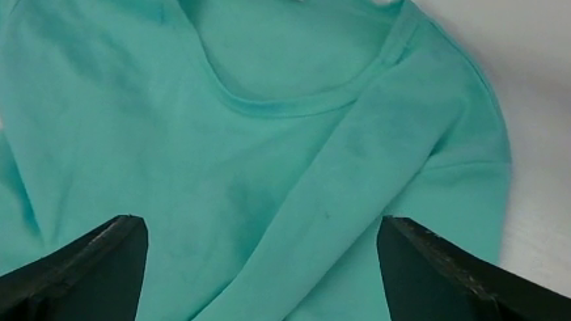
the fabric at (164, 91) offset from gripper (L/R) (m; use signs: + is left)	+0.076
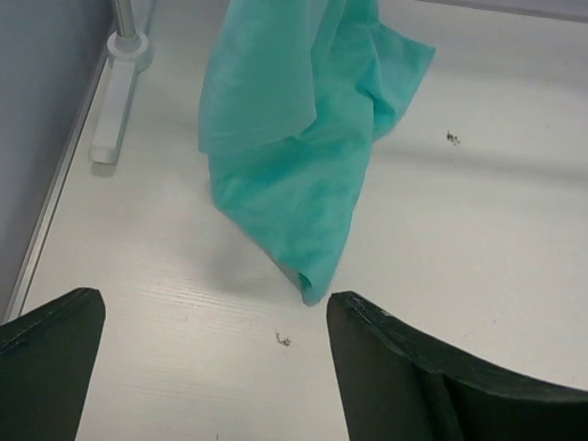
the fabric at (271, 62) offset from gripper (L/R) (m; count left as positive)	-0.032
